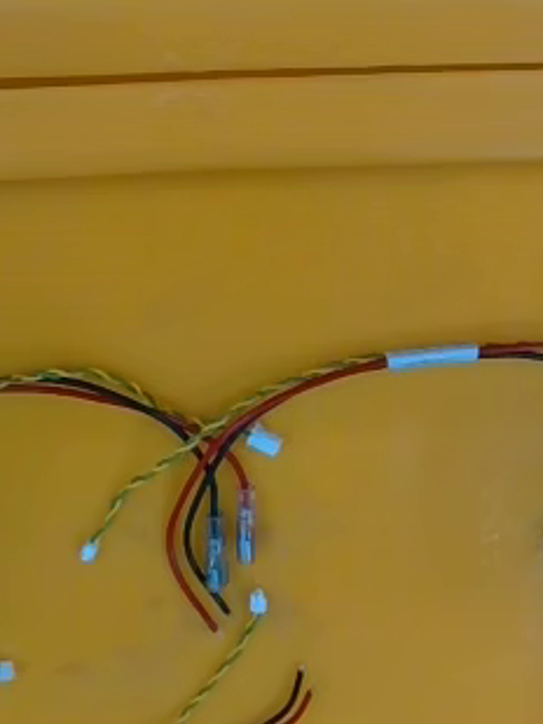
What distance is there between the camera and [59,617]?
268mm

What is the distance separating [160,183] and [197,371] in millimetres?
49

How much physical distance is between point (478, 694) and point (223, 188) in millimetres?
176

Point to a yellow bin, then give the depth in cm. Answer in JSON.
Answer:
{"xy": [258, 33], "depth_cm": 14.8}

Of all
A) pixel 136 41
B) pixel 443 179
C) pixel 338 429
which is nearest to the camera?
pixel 136 41

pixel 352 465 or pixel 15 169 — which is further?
pixel 352 465

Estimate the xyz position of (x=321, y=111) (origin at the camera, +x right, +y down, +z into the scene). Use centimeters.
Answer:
(0.8, -4.2, 15.3)

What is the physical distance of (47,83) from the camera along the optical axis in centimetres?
14.9

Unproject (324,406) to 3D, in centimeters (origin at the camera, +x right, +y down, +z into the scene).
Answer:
(1.4, 1.2, 24.5)

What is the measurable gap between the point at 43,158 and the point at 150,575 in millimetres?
146

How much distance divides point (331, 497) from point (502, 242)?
0.083 m

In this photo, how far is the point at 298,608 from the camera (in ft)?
0.890

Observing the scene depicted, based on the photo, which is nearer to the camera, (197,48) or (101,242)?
(197,48)

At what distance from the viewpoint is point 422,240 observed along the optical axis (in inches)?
9.00

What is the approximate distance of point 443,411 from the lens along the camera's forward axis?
9.75 inches

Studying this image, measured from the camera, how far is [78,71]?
148 mm

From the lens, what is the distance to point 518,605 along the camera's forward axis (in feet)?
0.903

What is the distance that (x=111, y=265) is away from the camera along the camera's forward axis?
227mm
